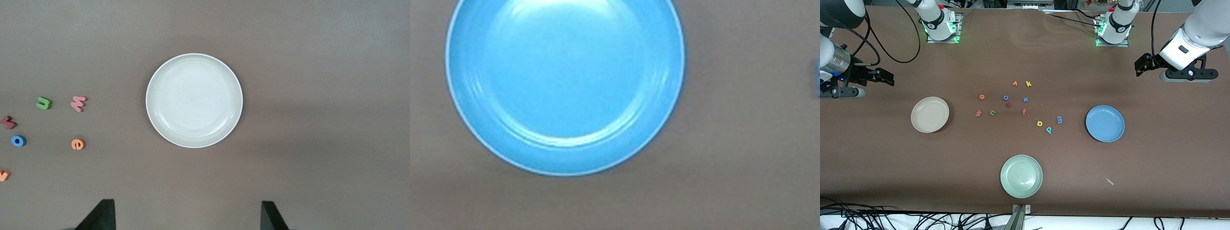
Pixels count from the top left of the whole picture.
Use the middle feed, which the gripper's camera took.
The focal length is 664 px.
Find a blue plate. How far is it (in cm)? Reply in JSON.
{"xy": [566, 57], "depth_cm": 56.6}
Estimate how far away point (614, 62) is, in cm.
56.5
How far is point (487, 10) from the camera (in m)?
0.556
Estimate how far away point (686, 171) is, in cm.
58.7
